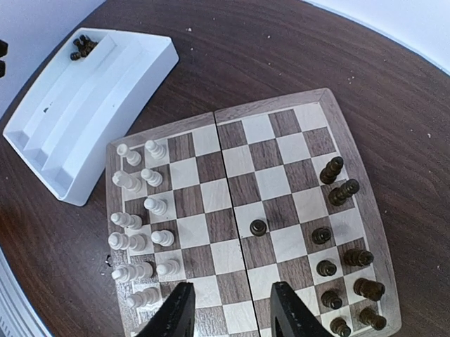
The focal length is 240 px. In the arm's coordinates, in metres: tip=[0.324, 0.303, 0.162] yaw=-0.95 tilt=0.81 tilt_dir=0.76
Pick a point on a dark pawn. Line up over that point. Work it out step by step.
Dark pawn: pixel (339, 194)
Spot straight below the gripper: (251, 275)
Offset right in the picture ≈ 0.085 m
Offset up in the picture ≈ 0.066 m
Picture right, in the arm's axes = (cos(yaw), sin(yaw)) = (cos(-0.95), sin(-0.95)) = (0.582, -0.813)
Picture up, in the arm's axes = (-sin(yaw), cos(yaw)) = (0.813, 0.582)
Move = offset right * picture right + offset up * picture up = 0.085 * (0.582, -0.813) + 0.066 * (0.813, 0.582) = (0.103, -0.031) m
New position = tip + move = (0.324, 0.303) + (0.103, -0.031) = (0.427, 0.272) m
Length of the move = sqrt(0.103^2 + (-0.031)^2) = 0.108 m
Lined up before the move (within 0.02 m)? 0.108 >= 0.02, so no
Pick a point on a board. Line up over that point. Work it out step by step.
Board: pixel (241, 164)
Spot straight below the gripper: (251, 275)
Offset right in the picture ≈ -0.006 m
Offset up in the picture ≈ 0.109 m
Picture right, in the arm's axes = (cos(yaw), sin(yaw)) = (cos(-0.95), sin(-0.95)) = (0.582, -0.813)
Picture up, in the arm's axes = (-sin(yaw), cos(yaw)) = (0.813, 0.582)
Move = offset right * picture right + offset up * picture up = -0.006 * (0.582, -0.813) + 0.109 * (0.813, 0.582) = (0.085, 0.068) m
New position = tip + move = (0.324, 0.303) + (0.085, 0.068) = (0.409, 0.371) m
Length of the move = sqrt(0.085^2 + 0.068^2) = 0.109 m
Lined up before the move (within 0.02 m)? 0.109 >= 0.02, so no
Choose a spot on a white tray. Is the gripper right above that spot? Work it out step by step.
White tray: pixel (83, 103)
Spot straight below the gripper: (251, 275)
Offset right in the picture ≈ -0.231 m
Offset up in the picture ≈ 0.218 m
Picture right, in the arm's axes = (cos(yaw), sin(yaw)) = (cos(-0.95), sin(-0.95)) = (0.582, -0.813)
Picture up, in the arm's axes = (-sin(yaw), cos(yaw)) = (0.813, 0.582)
Move = offset right * picture right + offset up * picture up = -0.231 * (0.582, -0.813) + 0.218 * (0.813, 0.582) = (0.043, 0.315) m
New position = tip + move = (0.324, 0.303) + (0.043, 0.315) = (0.367, 0.618) m
Length of the move = sqrt(0.043^2 + 0.315^2) = 0.318 m
Lined up (within 0.02 m)? 0.318 >= 0.02, so no
